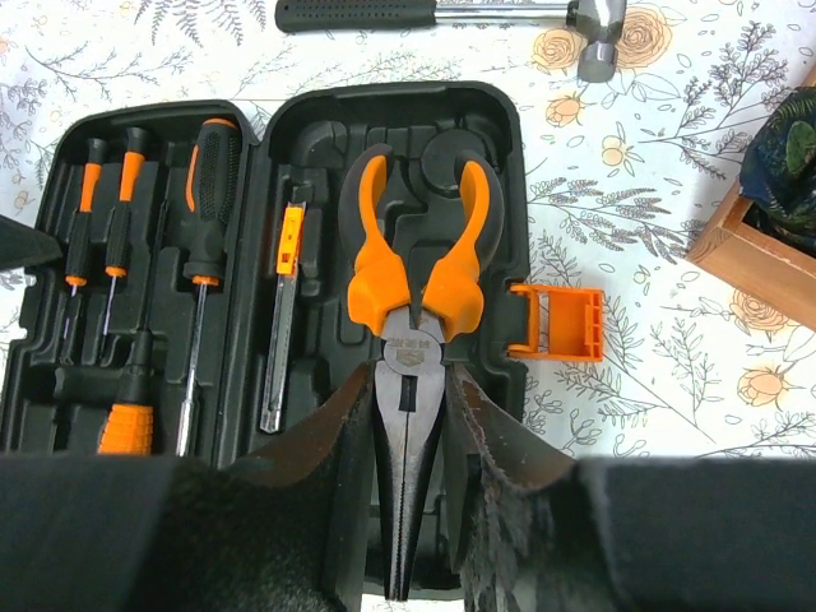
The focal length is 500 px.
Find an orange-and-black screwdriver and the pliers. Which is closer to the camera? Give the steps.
Orange-and-black screwdriver: at (117, 251), depth ≈ 29.5 cm
Pliers: at (409, 372), depth ≈ 12.9 cm
Comparison: 12.9 < 29.5
Closer: pliers
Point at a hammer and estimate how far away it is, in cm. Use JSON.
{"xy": [596, 19], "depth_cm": 26.3}
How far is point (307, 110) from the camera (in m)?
0.28
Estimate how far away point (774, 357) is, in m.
0.23
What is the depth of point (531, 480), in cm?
6.5
